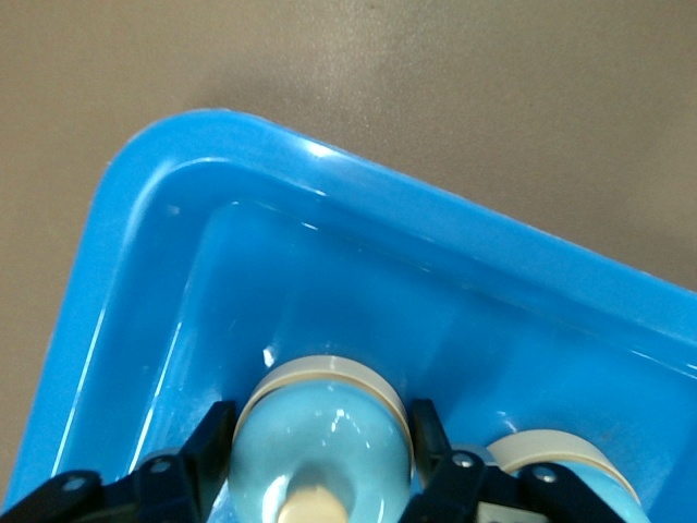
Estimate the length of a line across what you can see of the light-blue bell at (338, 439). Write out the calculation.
Real span ≈ 5.6 cm
Edges: (233, 439), (412, 439)
Span in pixels = 412 - 233 = 179 px
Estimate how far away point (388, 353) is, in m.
0.152
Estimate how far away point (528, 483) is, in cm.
10.1
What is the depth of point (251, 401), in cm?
14.0
